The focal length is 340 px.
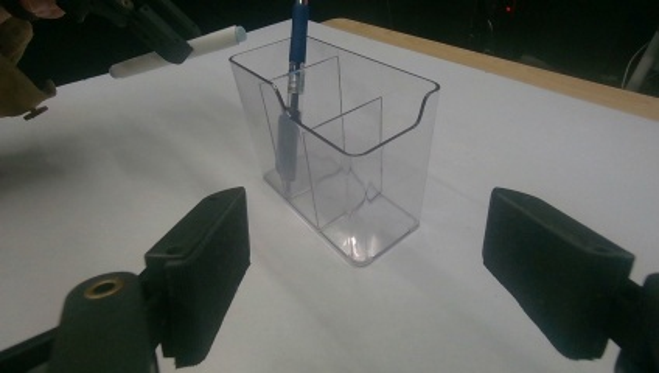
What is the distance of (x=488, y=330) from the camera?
176 mm

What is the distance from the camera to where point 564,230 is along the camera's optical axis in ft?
0.229

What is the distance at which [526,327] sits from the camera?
176 millimetres

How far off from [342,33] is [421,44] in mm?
133

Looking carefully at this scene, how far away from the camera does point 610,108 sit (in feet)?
1.197

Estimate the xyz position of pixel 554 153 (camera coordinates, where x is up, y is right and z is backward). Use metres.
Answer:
(0.028, 0.191, -0.285)

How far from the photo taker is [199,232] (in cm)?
6.9

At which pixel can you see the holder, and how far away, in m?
[350, 156], 0.153 m

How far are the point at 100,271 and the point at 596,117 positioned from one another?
0.437m

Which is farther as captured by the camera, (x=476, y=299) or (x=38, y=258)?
(x=38, y=258)

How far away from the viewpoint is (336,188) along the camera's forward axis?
179mm

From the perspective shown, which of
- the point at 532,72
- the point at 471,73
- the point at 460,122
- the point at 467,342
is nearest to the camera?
the point at 467,342

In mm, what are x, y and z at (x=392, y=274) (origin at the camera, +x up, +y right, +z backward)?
(-54, 39, -206)

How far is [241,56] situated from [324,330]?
7.03 inches

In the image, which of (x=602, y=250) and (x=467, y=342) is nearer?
(x=602, y=250)

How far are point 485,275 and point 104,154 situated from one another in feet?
1.155

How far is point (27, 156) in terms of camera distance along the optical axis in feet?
1.115

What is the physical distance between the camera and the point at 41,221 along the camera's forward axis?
10.41 inches
